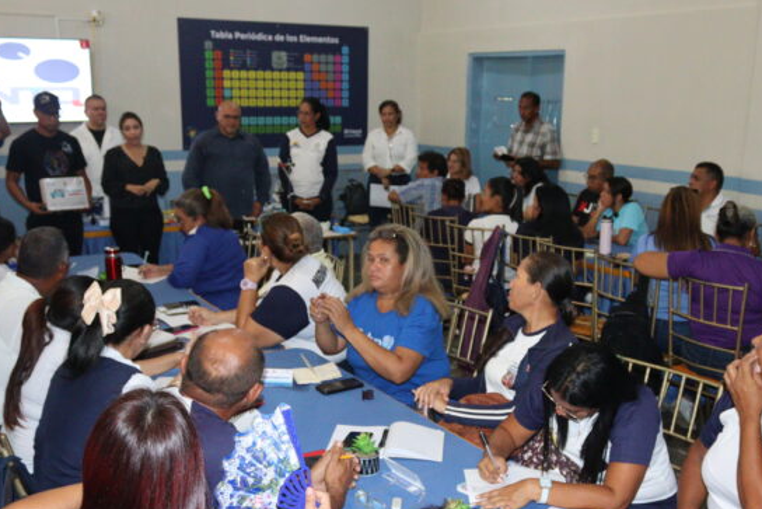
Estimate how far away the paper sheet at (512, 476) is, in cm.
244.7
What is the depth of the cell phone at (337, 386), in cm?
318.8
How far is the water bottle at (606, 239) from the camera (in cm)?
538.7
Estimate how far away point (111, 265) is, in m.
4.473
